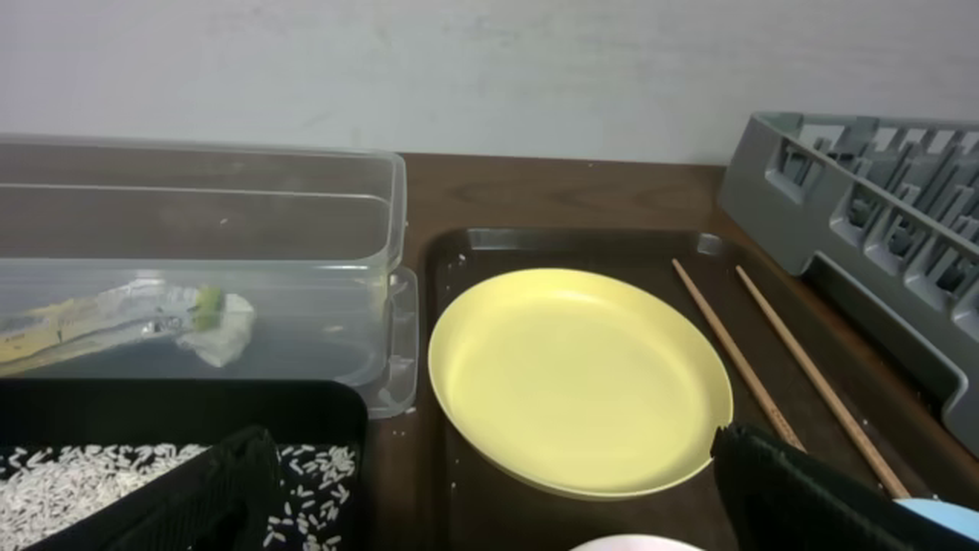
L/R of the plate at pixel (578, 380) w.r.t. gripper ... right
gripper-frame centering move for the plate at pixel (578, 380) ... right: 0.056 m, then down: 0.127 m
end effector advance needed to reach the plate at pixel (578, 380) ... 0.185 m
